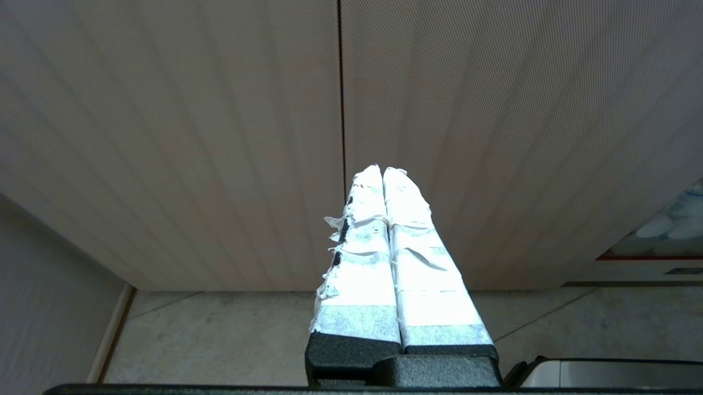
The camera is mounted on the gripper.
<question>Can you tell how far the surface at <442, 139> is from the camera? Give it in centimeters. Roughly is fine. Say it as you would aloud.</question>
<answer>Thirty-six centimetres</answer>
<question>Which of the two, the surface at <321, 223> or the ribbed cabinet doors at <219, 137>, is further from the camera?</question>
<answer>The surface at <321, 223></answer>
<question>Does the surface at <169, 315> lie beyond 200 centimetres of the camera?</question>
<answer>No</answer>
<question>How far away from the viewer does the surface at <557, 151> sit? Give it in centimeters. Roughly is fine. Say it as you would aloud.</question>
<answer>Thirty-seven centimetres</answer>
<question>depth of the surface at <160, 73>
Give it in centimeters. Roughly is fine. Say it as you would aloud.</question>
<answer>Twenty-nine centimetres</answer>
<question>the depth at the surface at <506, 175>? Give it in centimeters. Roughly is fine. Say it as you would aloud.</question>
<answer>Forty-one centimetres</answer>
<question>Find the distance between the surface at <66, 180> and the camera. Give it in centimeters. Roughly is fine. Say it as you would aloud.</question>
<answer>Forty-two centimetres</answer>
